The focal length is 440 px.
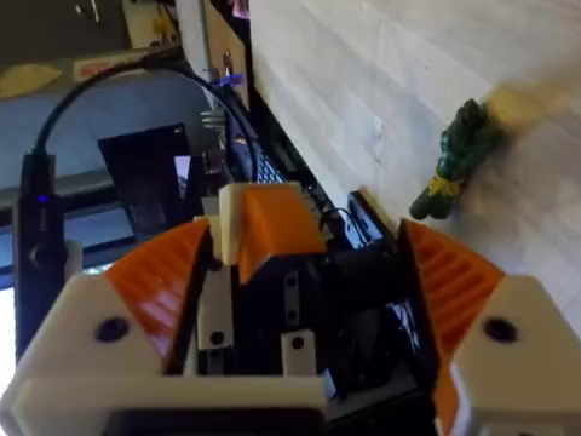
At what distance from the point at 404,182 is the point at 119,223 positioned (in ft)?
9.732

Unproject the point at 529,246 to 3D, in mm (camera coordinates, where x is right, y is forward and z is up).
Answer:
(149, 274, -18)

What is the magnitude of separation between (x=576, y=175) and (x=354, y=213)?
28.9 cm

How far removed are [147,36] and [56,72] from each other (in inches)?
87.73

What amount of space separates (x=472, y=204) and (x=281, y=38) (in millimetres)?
433

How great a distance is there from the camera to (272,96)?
758 millimetres

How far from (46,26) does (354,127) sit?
5.837m

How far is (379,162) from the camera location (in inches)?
17.27

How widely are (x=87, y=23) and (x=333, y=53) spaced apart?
5.901 metres

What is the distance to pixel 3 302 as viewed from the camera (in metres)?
2.783

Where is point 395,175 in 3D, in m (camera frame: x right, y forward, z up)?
(0.098, 0.415, 0.041)

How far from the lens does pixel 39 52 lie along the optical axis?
477.2 cm

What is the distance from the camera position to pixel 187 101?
3072 millimetres

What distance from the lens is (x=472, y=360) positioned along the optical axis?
0.089 m

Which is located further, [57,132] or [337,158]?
[57,132]

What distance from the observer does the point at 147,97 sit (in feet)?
9.819

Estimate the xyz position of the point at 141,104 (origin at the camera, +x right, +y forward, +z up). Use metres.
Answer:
(-1.017, 3.013, 0.772)

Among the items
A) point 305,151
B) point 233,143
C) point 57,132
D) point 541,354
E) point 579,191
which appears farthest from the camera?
point 57,132

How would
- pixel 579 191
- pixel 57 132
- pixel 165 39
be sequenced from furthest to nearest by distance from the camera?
1. pixel 165 39
2. pixel 57 132
3. pixel 579 191

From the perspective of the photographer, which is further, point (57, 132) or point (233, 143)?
point (57, 132)

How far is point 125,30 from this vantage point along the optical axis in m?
5.408

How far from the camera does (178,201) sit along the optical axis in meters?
2.134

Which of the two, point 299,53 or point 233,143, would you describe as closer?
point 299,53
